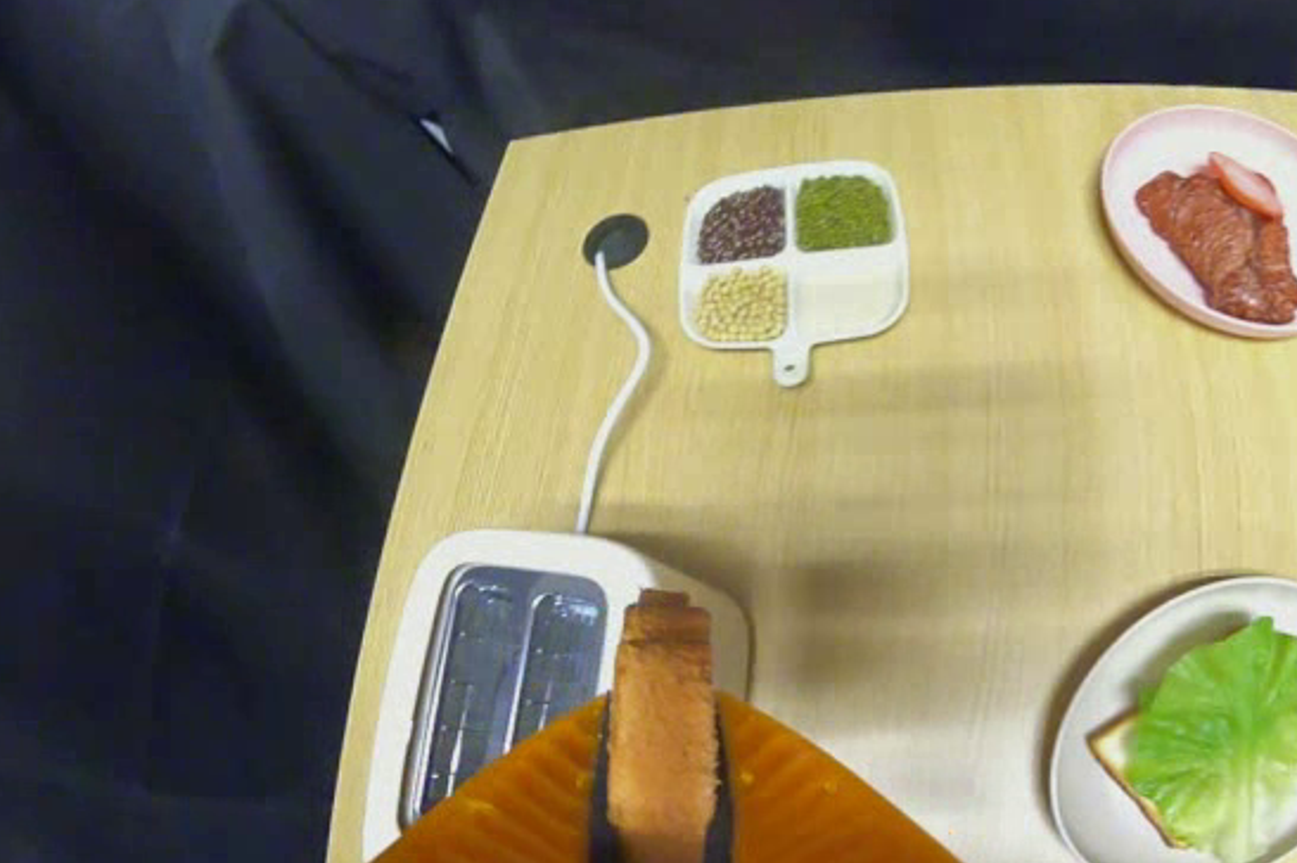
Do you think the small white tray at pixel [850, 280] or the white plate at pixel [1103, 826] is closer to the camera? The white plate
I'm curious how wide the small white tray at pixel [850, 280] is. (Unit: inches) 6.2 in
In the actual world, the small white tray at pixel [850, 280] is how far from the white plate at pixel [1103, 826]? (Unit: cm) 40.8 cm
